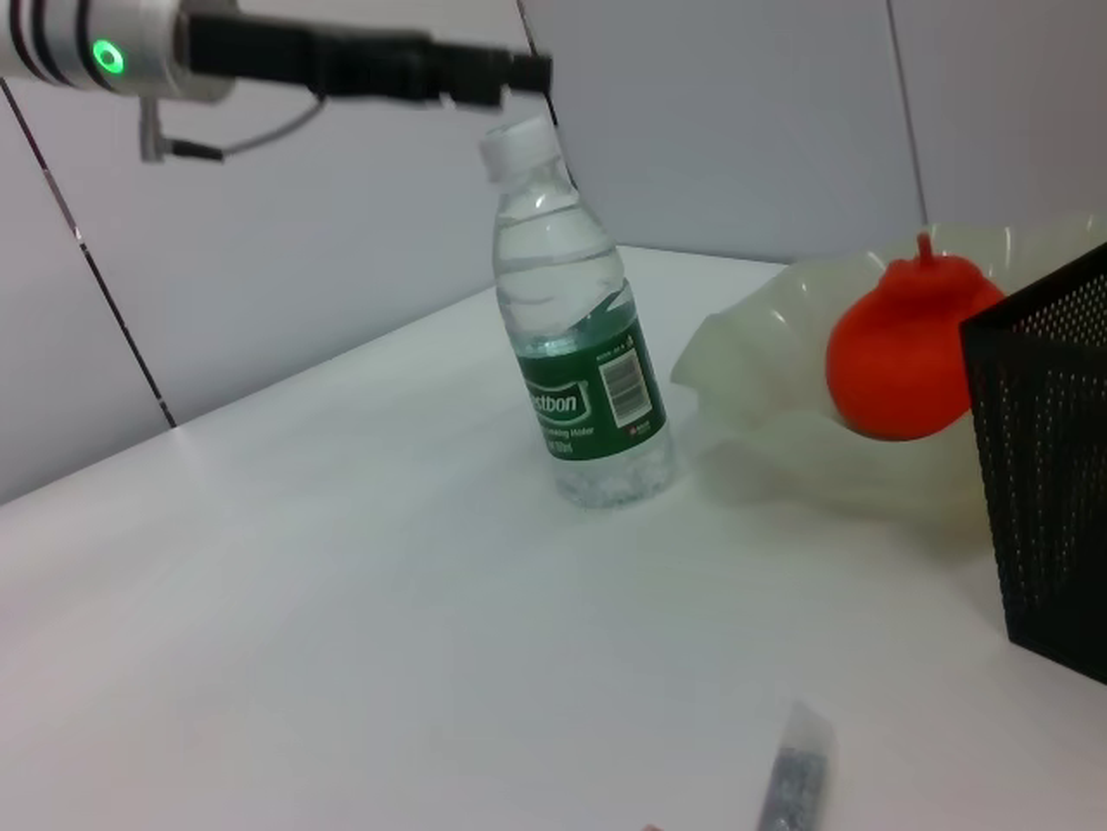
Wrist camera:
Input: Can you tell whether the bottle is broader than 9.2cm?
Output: no
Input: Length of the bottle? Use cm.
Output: 17.7cm
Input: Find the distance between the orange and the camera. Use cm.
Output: 44.8cm
